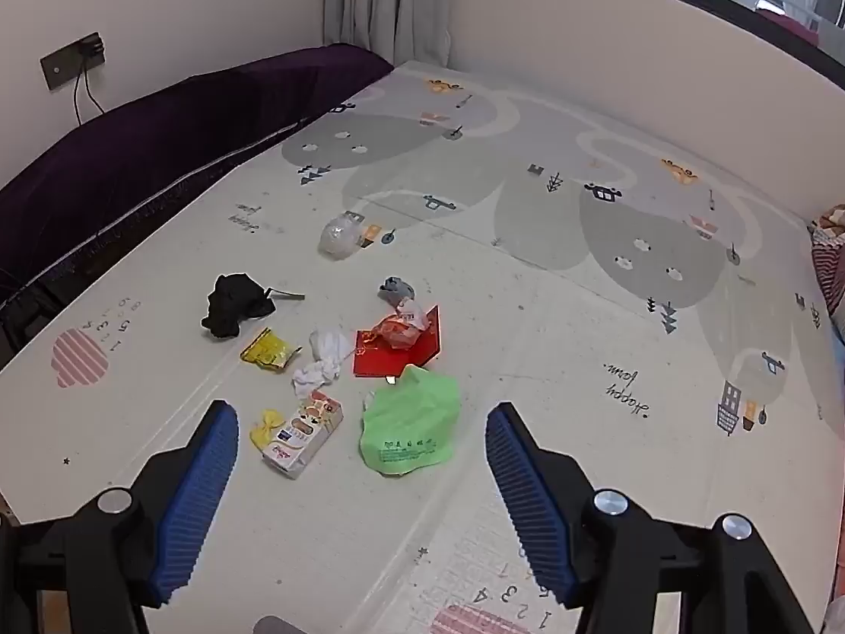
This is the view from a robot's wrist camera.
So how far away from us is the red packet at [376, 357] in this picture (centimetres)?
72.1 centimetres

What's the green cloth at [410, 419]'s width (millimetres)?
124 millimetres

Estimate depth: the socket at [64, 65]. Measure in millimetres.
860 millimetres

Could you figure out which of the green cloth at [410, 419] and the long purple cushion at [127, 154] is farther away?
The long purple cushion

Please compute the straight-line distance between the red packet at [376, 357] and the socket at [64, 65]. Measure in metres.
0.989 metres

